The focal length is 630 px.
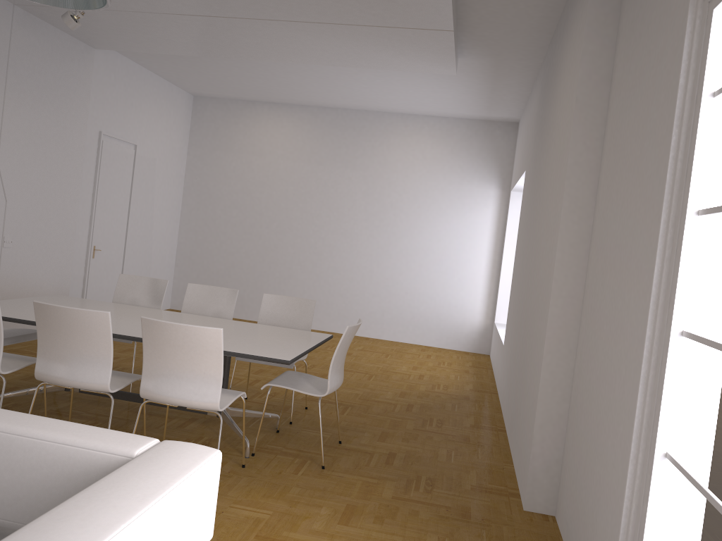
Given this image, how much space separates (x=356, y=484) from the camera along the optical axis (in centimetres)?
381

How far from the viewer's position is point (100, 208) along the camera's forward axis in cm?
797

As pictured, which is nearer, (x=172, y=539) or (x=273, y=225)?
(x=172, y=539)

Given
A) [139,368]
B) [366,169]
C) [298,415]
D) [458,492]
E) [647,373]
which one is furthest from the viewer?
[366,169]

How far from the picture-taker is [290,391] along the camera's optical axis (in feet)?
19.2

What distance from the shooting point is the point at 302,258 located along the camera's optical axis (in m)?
9.88

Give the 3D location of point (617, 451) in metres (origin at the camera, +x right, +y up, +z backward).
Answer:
(1.04, -0.79, -2.54)

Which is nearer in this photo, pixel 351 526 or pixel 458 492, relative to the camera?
pixel 351 526

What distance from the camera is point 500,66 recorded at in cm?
667

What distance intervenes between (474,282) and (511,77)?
339 cm

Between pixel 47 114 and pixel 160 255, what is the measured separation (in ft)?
11.4

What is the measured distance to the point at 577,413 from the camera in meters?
3.42

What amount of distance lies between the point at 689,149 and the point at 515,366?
3.38 m

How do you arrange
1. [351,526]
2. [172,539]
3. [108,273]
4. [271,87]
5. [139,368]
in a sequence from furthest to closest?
1. [271,87]
2. [108,273]
3. [139,368]
4. [351,526]
5. [172,539]

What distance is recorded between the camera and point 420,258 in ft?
31.4

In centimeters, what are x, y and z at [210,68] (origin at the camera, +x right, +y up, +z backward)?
(-198, 249, -824)

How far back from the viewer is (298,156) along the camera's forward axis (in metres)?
9.88

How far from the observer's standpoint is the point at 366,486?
380 centimetres

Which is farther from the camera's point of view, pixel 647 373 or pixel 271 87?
pixel 271 87

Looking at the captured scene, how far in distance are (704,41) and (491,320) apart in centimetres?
752

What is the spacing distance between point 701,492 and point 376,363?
598 cm

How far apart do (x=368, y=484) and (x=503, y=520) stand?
82cm

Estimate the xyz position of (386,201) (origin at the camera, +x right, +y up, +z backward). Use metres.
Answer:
(0.40, 0.86, -9.65)
